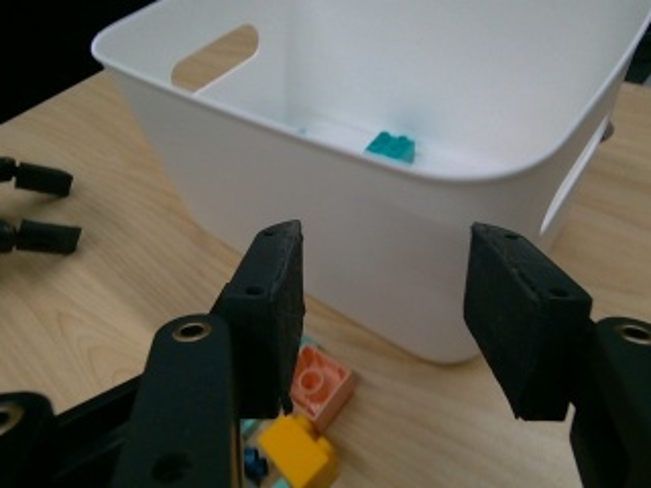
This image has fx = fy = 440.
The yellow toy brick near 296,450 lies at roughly 20.2 centimeters from the camera.
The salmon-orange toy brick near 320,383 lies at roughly 23.1 centimeters from the camera.
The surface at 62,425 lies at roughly 6.2 centimeters from the camera.
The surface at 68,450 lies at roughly 6.3 centimeters from the camera.
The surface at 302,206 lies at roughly 20.2 centimeters from the camera.
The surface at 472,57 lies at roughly 28.8 centimeters from the camera.
